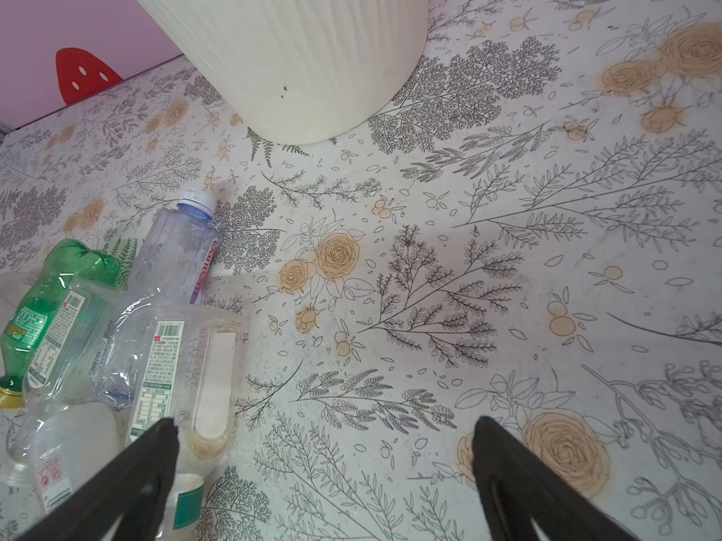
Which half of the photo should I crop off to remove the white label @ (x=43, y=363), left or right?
left
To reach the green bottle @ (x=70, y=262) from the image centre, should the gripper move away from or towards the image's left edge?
towards
